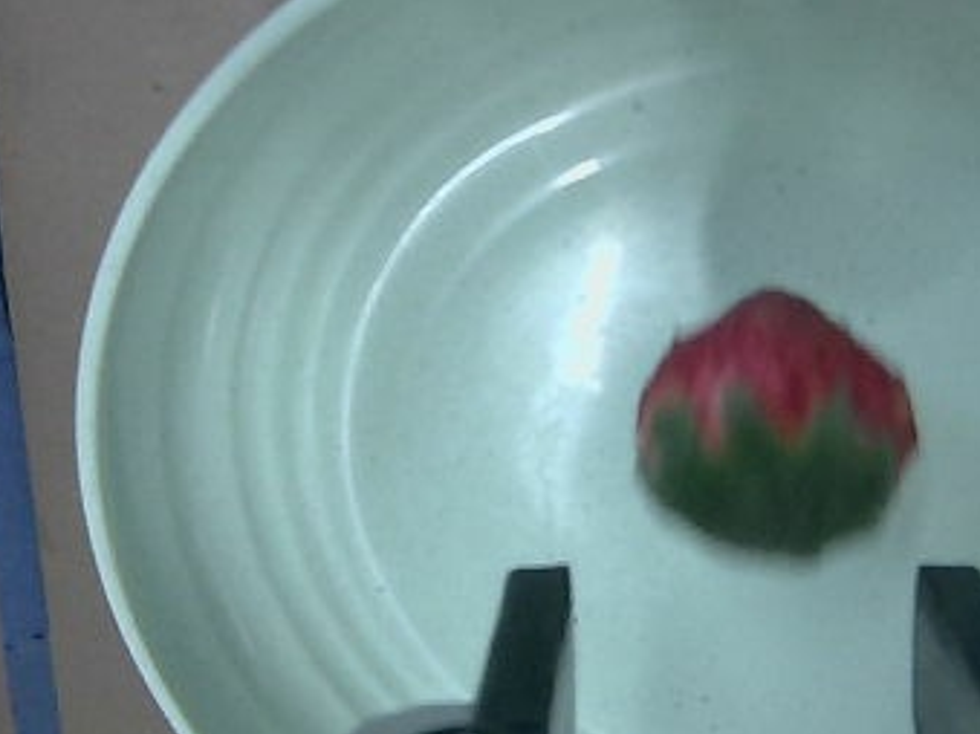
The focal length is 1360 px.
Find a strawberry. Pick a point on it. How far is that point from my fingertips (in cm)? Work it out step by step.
Where the fingertips would meet: at (747, 642), depth ≈ 15.9 cm
Strawberry: at (779, 432), depth ≈ 17.1 cm
Ahead = object depth - fingertip depth = 17.1 - 15.9 = 1.2 cm
Right of the fingertips ≈ 0.5 cm
Down from the fingertips ≈ -2.4 cm
Total distance = sqrt(ahead^2 + right^2 + down^2) = sqrt(1.2^2 + 0.5^2 + (-2.4)^2) = 2.7 cm
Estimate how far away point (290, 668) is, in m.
0.21
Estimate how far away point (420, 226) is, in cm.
17.9
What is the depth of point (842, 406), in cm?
17.2
